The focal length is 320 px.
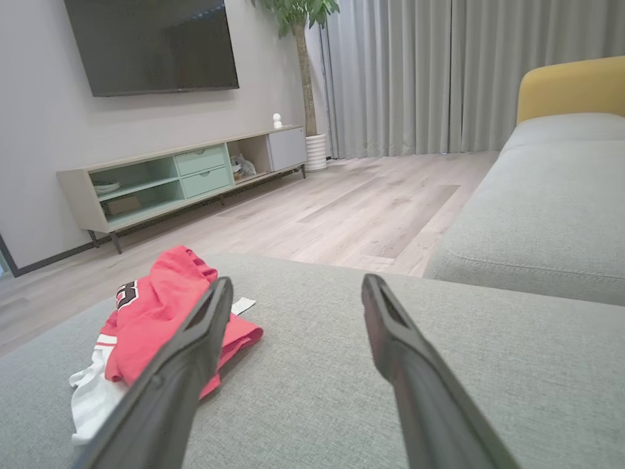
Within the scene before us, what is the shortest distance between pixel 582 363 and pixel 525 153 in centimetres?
109.2

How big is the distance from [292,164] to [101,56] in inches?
62.97

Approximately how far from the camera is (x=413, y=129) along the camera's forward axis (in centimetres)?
353.8

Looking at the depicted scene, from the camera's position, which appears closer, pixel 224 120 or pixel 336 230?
pixel 336 230

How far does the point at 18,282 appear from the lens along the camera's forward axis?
1624mm

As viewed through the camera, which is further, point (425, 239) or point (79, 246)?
point (79, 246)

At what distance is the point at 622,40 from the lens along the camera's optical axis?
2.521 meters

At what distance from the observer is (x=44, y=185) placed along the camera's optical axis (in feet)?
5.684

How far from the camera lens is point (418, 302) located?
1.163 ft

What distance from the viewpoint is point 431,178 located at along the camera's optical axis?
97.51 inches

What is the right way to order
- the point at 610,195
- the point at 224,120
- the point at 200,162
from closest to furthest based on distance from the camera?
the point at 610,195 → the point at 200,162 → the point at 224,120

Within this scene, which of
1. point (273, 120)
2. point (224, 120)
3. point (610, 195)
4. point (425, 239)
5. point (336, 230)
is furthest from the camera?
point (273, 120)

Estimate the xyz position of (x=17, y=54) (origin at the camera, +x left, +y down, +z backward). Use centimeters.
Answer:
(153.4, -94.4, -158.7)

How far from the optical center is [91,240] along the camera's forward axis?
1.957m

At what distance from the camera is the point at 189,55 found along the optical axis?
7.666ft

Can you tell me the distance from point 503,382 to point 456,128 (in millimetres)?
3537

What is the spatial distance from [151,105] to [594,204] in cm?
244.7

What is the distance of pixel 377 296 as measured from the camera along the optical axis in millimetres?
97

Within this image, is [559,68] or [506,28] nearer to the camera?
[559,68]

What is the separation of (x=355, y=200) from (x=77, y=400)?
2.013m

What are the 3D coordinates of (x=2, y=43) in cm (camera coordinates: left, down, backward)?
(156.6, -97.7, -153.3)

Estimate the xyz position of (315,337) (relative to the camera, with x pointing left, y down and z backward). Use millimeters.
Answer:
(-3, 101, -310)

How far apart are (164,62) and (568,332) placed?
8.487 ft
